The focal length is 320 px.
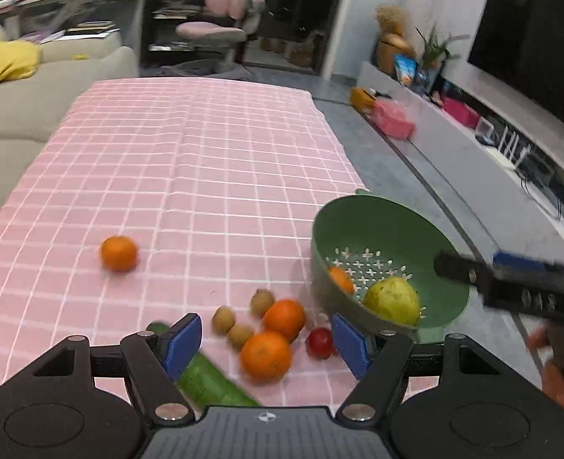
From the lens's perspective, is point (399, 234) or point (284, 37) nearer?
point (399, 234)

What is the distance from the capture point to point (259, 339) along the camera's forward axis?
0.268 meters

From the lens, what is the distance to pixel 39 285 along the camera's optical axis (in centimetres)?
28.5

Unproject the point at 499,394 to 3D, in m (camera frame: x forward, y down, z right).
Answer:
(0.055, 0.038, 0.053)

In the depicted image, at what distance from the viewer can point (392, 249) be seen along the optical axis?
423 mm

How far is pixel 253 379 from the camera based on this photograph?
275 millimetres

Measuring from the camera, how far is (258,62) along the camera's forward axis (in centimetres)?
289.0

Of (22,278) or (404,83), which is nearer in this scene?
(22,278)

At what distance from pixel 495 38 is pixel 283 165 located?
5.767 feet

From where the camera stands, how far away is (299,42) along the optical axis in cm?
359.5

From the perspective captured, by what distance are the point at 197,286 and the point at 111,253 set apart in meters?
0.103

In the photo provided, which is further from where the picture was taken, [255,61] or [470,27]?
[255,61]

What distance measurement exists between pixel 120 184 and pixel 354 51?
9.400ft

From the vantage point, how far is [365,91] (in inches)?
90.58

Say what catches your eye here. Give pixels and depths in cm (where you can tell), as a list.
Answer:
- yellow-green pear [392, 299]: 31.0 cm
- small orange mandarin [341, 279]
- long green cucumber [213, 381]: 23.3 cm
- small red tomato [320, 342]: 29.9 cm
- green plastic colander bowl [354, 223]: 41.1 cm

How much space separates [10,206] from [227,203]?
13.96 inches

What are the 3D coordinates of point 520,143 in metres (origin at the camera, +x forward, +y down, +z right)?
(1.322, -0.479, 1.299)

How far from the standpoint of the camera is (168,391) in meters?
0.065
